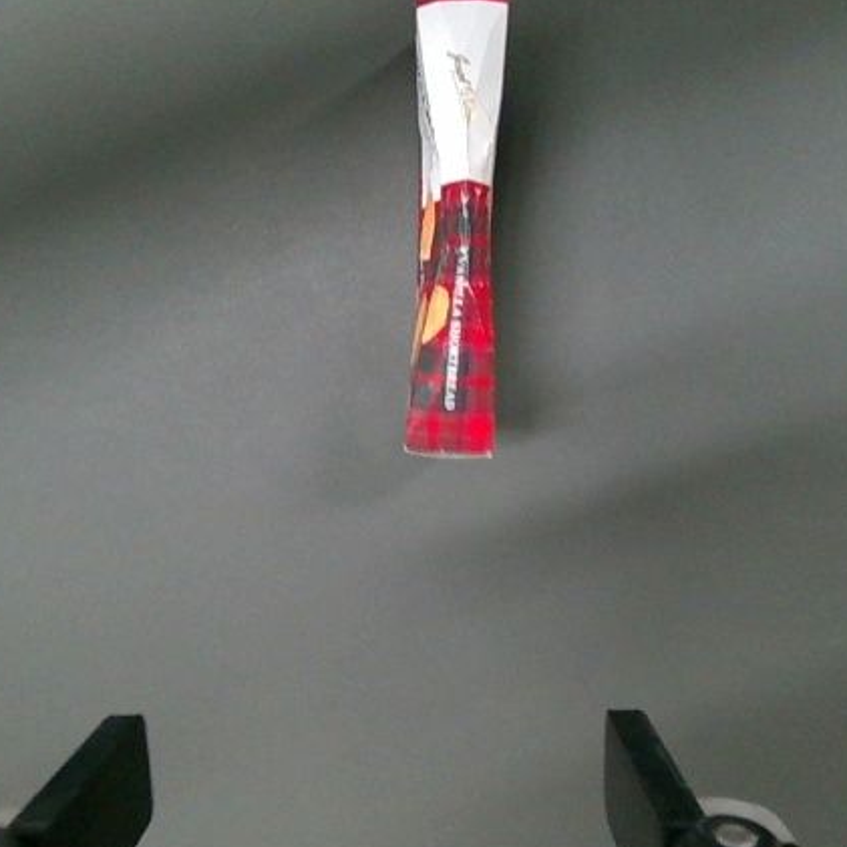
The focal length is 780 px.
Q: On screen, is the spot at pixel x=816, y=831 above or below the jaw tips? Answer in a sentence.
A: The spot at pixel x=816, y=831 appears below the jaw tips in the photo.
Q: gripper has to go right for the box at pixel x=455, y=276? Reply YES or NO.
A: YES
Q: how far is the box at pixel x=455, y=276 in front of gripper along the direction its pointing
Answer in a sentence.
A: The approach depth from the fingertips to the box at pixel x=455, y=276 is about 7.8 in.
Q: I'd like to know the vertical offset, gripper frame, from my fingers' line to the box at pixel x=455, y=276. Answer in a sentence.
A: In the wrist camera image, the vertical offset of the box at pixel x=455, y=276 from the gripper's pointing line is 4.1 in up.
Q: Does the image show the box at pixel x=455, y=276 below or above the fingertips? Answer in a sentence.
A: The box at pixel x=455, y=276 appears above the fingertips in the image.
